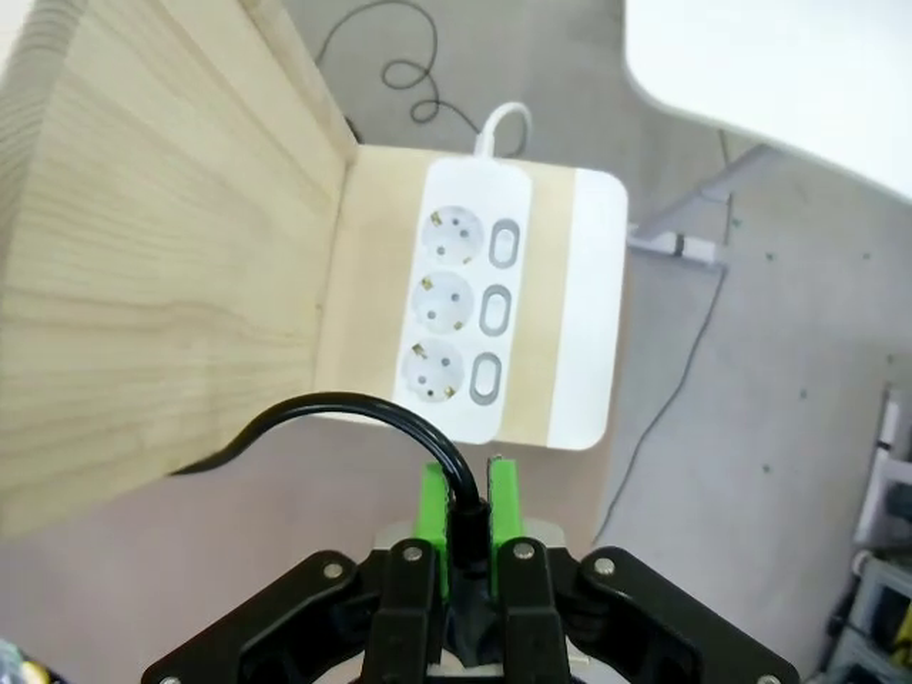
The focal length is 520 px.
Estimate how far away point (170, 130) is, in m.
0.140
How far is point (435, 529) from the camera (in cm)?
11.6
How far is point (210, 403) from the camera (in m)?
0.206
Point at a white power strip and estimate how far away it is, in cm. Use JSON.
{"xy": [463, 299], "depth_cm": 31.4}
